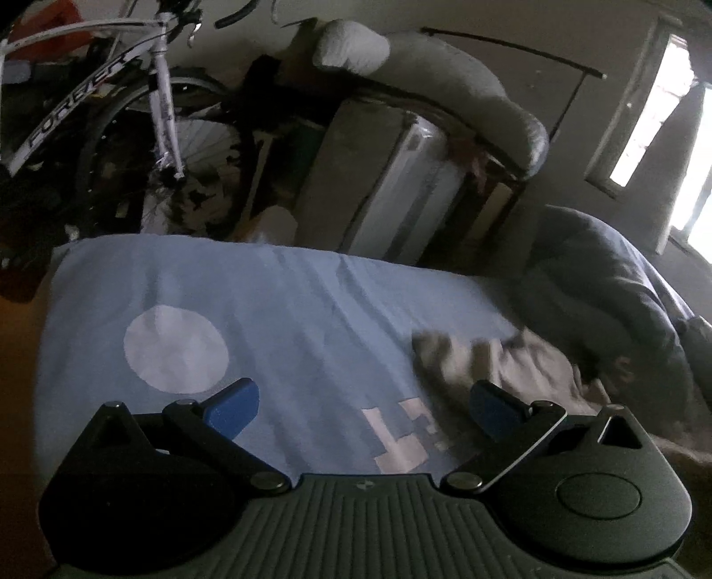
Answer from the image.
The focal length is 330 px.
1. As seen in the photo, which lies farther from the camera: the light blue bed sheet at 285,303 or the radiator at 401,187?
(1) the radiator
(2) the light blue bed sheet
1
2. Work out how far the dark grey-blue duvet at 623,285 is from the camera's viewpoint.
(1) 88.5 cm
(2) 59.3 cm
2
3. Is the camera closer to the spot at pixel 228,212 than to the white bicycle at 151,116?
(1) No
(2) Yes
1
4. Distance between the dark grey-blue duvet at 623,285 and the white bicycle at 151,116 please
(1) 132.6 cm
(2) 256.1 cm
1
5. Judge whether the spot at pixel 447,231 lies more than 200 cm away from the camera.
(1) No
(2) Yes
1
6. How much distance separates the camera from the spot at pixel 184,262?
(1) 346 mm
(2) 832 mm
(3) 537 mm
1
